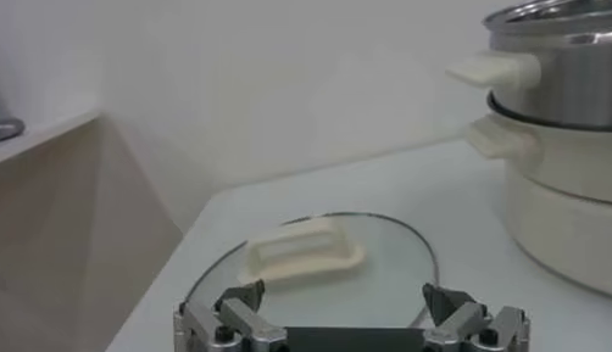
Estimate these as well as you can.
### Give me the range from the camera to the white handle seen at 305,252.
Roughly 16.8 in.

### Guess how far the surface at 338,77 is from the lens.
Roughly 26.6 in.

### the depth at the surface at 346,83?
Roughly 26.7 in.

